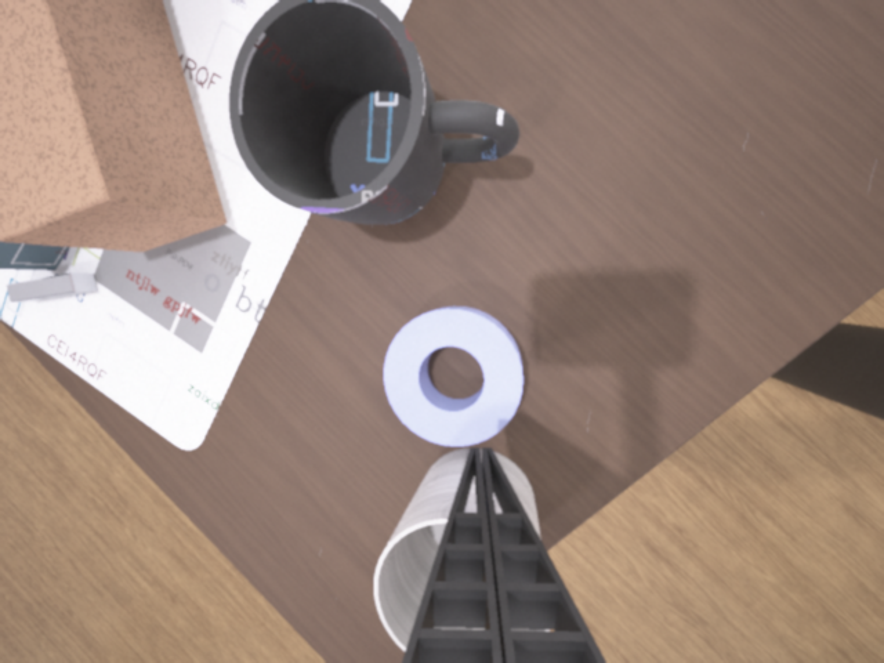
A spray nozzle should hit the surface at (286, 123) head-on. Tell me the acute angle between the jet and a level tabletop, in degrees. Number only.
3
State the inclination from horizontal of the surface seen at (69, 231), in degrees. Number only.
90
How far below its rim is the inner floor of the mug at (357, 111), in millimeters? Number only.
55
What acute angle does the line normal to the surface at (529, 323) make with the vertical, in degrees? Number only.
0
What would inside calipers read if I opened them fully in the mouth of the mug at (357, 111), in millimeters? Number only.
64
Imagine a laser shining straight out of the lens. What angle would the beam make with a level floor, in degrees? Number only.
76
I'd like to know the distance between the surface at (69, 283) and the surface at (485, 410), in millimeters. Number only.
252
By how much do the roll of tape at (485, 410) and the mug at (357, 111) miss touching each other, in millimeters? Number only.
46
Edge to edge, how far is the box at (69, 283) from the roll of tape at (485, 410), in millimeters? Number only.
196
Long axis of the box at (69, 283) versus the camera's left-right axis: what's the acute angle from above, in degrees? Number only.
8
